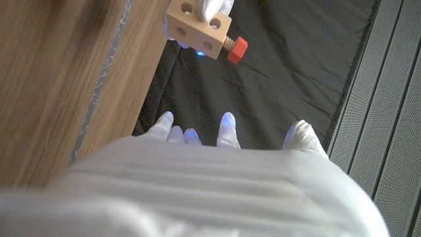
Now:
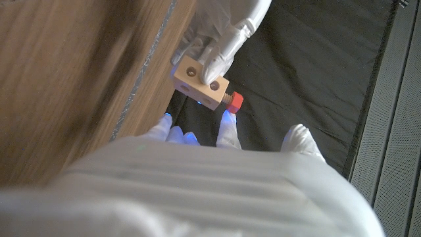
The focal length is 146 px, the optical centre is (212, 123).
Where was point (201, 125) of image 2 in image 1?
[189, 97]
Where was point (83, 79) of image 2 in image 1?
[45, 27]
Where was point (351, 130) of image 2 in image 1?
[335, 101]
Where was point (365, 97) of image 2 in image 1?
[350, 68]
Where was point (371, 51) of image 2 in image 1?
[360, 20]
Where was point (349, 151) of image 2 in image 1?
[332, 121]
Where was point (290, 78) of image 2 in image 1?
[279, 48]
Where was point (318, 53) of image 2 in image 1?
[308, 21]
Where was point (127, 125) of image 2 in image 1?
[107, 92]
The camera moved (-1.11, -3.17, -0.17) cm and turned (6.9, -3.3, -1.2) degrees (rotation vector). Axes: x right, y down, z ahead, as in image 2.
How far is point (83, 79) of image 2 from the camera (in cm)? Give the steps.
Match in image 1: (45, 27)
Lens distortion: small, but non-square pixels can throw off triangulation
Depth by eye ≈ 19.6 cm
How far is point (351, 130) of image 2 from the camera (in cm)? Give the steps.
Match in image 1: (335, 101)
Lens distortion: small
With the camera's turn undone = (335, 101) rotated by (-6.9, 3.3, 1.2) degrees = (349, 121)
Shift in y = 121 - 130 = -9 px, too small to triangulate
Depth by eye ≈ 66.5 cm
